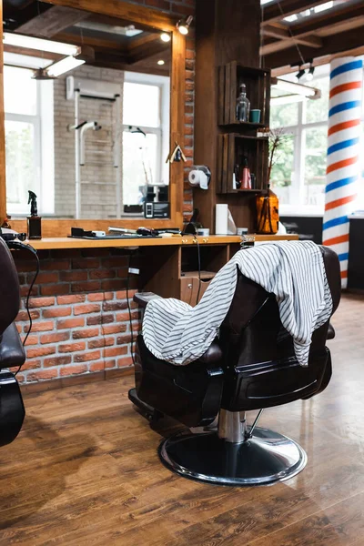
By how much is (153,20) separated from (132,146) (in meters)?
0.82

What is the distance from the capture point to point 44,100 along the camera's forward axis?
3771 mm

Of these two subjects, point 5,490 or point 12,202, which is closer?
point 5,490

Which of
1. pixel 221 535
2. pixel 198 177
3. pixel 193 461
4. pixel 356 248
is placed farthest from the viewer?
pixel 356 248

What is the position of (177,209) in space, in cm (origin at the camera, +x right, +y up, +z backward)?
(-3, 44, -387)

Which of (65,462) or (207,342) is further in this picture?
(65,462)

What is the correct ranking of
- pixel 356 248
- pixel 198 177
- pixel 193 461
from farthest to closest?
pixel 356 248 → pixel 198 177 → pixel 193 461

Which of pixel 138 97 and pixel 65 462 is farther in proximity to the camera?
pixel 138 97

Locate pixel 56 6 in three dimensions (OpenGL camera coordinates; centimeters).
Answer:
(-74, 158, -333)

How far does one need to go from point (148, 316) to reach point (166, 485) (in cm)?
66

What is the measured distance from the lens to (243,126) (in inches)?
155

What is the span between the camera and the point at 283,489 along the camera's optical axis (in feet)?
6.98

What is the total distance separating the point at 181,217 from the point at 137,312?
2.41 ft

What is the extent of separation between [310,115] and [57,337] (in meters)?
7.39

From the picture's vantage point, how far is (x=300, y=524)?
1.88 metres

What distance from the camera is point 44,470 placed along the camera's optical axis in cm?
225

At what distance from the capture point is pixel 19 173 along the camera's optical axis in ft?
10.9

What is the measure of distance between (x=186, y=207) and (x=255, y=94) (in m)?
0.96

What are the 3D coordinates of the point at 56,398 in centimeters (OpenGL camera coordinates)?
(-70, -70, -315)

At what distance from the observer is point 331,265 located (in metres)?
2.05

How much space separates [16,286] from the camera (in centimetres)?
150

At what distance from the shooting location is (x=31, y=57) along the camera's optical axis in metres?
3.41

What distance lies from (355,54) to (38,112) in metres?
4.82
